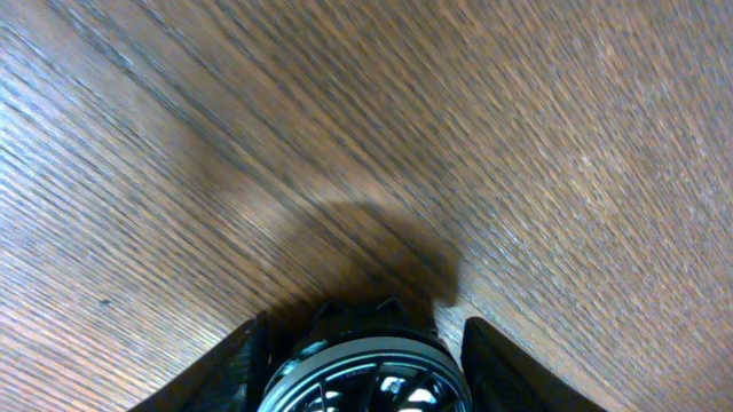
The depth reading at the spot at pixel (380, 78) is 8.3 cm.
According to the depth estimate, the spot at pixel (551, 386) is 6.0 cm from the camera.
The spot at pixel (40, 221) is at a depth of 8.1 cm.
